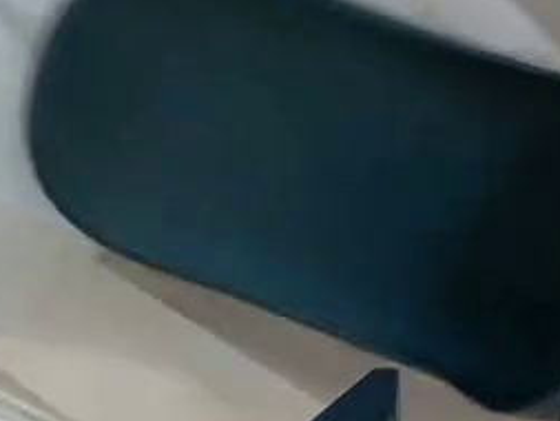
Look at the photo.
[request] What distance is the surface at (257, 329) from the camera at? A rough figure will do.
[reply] 219 mm
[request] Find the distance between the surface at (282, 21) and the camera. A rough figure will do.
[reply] 201 mm
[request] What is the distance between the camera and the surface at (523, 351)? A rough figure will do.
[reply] 198 mm
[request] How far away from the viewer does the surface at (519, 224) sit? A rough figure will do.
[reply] 200 mm
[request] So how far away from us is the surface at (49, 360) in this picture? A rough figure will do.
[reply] 214 mm
